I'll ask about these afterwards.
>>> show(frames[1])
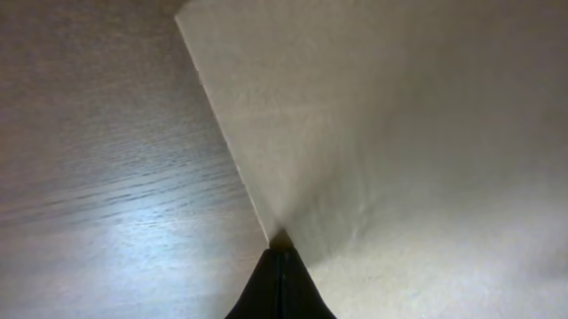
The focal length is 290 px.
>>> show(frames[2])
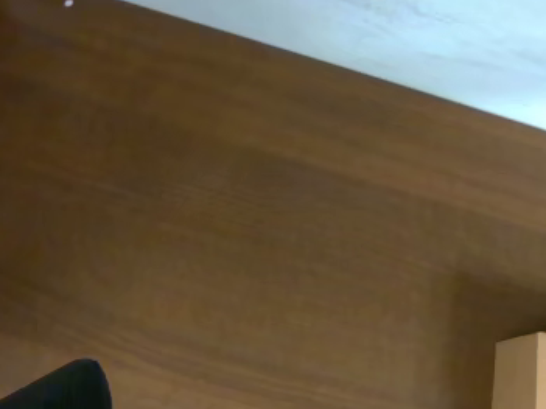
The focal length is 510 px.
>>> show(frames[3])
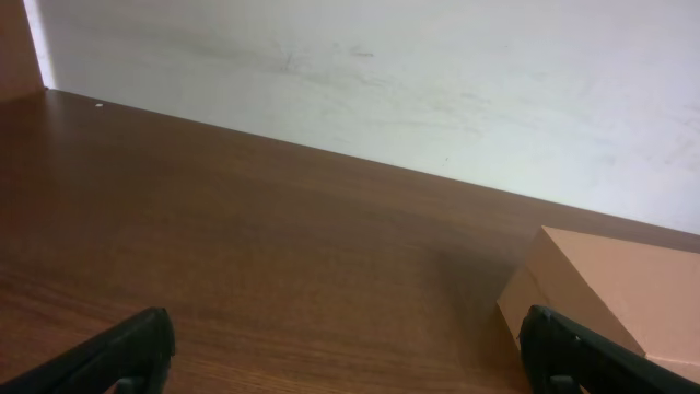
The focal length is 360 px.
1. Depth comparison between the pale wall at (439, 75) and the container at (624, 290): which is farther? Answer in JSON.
{"answer": "pale wall"}
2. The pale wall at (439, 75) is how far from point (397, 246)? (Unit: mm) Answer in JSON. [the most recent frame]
{"answer_mm": 290}
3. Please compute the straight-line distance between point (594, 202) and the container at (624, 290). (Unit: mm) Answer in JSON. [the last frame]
{"answer_mm": 445}
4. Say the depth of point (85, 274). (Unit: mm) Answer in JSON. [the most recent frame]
{"answer_mm": 297}
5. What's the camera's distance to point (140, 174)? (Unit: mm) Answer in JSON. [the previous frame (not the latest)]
{"answer_mm": 617}
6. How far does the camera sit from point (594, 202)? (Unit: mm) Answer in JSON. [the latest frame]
{"answer_mm": 633}
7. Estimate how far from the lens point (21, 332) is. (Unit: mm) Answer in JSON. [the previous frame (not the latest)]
{"answer_mm": 553}
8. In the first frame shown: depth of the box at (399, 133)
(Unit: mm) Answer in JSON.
{"answer_mm": 174}
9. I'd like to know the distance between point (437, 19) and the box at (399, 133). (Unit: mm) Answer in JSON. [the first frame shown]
{"answer_mm": 63}
